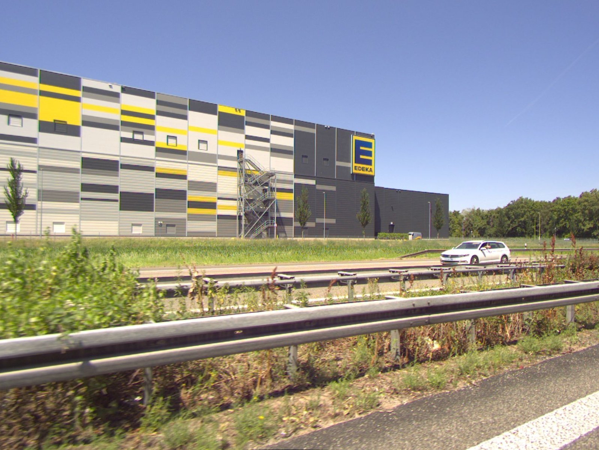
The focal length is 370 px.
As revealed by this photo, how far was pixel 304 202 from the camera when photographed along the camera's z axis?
6889 cm

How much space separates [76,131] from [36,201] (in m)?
13.7

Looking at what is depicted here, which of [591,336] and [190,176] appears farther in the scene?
[190,176]

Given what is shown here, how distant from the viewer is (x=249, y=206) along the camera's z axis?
260 feet

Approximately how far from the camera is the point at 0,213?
59508 millimetres

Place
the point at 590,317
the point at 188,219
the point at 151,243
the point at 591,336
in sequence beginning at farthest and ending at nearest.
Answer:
1. the point at 188,219
2. the point at 151,243
3. the point at 590,317
4. the point at 591,336

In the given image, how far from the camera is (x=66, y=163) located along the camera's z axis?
64507 mm

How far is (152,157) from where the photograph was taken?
72.2 m

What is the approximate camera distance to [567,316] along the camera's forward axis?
617 cm

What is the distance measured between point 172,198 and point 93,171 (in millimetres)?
14721

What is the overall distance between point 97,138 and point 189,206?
67.0 ft

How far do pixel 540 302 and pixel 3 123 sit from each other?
255ft

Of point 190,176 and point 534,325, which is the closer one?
point 534,325

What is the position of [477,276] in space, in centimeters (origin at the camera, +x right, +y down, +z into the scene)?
(416, 115, 876)

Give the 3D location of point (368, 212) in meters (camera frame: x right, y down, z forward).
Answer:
(13.97, -2.42, 75.99)

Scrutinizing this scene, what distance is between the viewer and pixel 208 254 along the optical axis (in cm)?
2979

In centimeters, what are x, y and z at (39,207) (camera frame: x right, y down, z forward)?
(-4479, -288, 6230)

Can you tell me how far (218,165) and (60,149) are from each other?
1135 inches

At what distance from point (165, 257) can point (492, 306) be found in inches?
980

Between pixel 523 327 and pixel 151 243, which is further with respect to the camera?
pixel 151 243

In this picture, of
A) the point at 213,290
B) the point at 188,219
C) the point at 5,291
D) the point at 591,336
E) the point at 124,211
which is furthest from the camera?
the point at 188,219

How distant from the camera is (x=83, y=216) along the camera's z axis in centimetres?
6583

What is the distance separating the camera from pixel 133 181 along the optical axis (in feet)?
231
